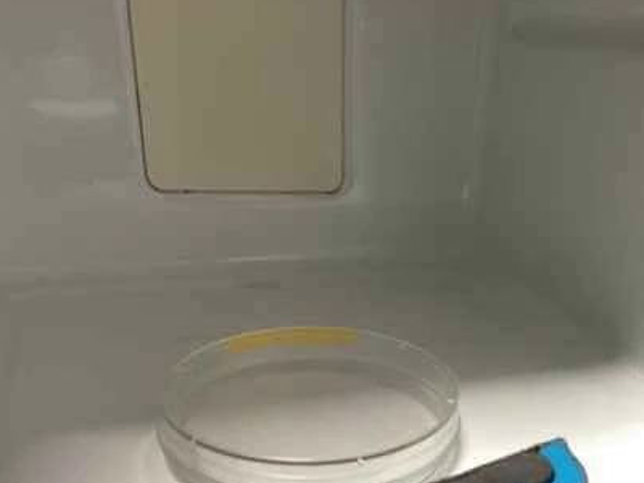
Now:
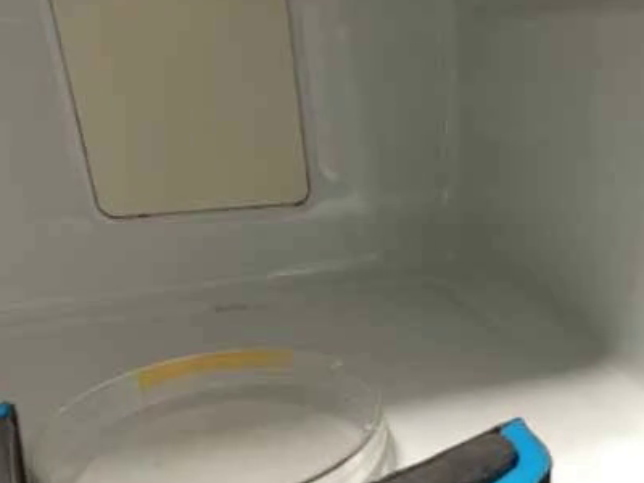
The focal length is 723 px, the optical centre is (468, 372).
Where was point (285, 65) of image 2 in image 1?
[334, 63]
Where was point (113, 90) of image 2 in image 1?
[174, 72]
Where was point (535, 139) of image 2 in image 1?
[564, 156]
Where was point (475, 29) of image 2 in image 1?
[511, 49]
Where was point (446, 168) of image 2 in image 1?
[467, 171]
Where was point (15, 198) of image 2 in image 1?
[69, 164]
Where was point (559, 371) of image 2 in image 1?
[578, 364]
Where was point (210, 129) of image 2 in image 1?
[258, 116]
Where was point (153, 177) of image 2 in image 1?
[201, 156]
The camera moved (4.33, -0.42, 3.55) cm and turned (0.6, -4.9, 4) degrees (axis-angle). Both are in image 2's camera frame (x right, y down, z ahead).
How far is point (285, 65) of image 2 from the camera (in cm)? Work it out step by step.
In image 1: (334, 63)
Lens distortion: small
With the camera's turn undone = (334, 63) rotated by (-0.6, 4.9, -4) degrees = (377, 84)
Shift in x = 377 - 285 = 92 px
Pixels from centre = 377 - 468 = -91 px
Depth = (focal length * move right - pixels from centre * move ahead) / shift = (723 * 4.33 - (-91) * 3.55) / 92 = (3130.59 - (-323.05)) / 92 = 3453.64 / 92 = 37.5 cm
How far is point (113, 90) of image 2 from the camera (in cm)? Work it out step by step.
In image 1: (174, 72)
Lens distortion: small
With the camera's turn undone = (174, 72) rotated by (-0.6, 4.9, -4) degrees = (226, 108)
Shift in x = 226 - 113 = 113 px
Pixels from centre = 226 - 468 = -242 px
Depth = (focal length * move right - pixels from centre * move ahead) / shift = (723 * 4.33 - (-242) * 3.55) / 113 = (3130.59 - (-859.1)) / 113 = 3989.69 / 113 = 35.3 cm
